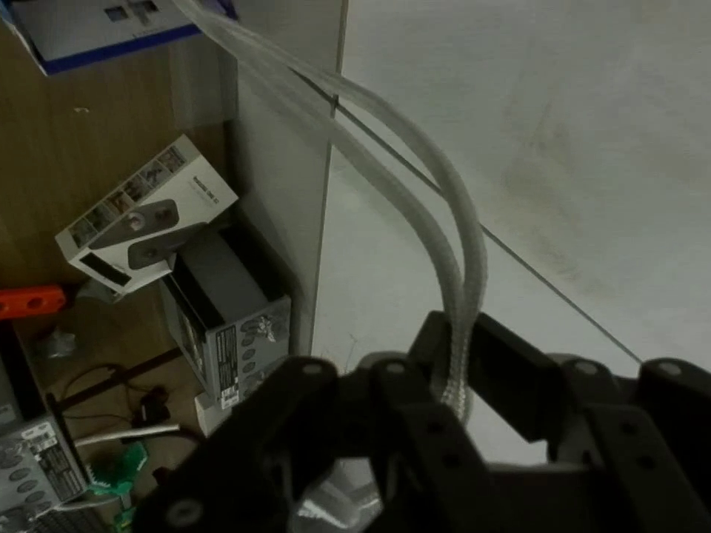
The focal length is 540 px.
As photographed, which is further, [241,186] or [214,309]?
[241,186]

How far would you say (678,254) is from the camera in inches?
13.84

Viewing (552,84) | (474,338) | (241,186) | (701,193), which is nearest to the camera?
(474,338)

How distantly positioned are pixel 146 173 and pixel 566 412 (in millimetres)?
785

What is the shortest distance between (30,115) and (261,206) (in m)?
0.33

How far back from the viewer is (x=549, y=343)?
470 millimetres

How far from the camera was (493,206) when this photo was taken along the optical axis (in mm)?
465

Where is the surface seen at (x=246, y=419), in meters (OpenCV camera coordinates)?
(-0.021, 0.029, 0.105)

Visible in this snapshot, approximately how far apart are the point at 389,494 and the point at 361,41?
1.626 feet

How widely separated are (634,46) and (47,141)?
0.66 metres

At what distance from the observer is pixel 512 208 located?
44.9 cm

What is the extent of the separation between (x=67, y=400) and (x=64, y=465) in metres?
0.26

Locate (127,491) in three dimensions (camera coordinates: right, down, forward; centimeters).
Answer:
(-50.4, 49.9, 120.6)

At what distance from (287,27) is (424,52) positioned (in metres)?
0.22

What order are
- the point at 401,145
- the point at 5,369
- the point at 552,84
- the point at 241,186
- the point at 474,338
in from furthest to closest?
the point at 241,186, the point at 5,369, the point at 401,145, the point at 552,84, the point at 474,338

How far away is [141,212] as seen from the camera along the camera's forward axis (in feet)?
2.56

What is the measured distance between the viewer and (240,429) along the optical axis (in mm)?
102

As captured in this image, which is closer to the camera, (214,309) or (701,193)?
(701,193)

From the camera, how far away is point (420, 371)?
127 mm

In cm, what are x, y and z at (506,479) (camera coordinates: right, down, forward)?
(2.5, 3.5, 8.9)

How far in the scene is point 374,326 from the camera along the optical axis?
2.366 ft

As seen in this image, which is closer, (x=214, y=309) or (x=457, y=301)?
(x=457, y=301)

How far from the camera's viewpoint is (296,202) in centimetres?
76.9
